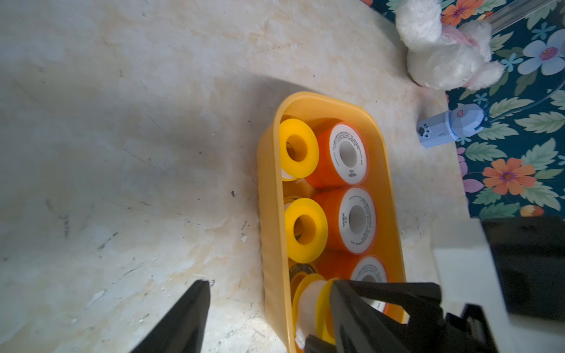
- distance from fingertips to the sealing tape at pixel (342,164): 16 cm.
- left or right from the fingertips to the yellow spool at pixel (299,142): Right.
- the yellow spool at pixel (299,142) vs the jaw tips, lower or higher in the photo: Higher.
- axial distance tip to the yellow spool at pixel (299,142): 14 cm.
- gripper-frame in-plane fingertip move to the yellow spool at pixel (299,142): Right 3 cm / up 2 cm.
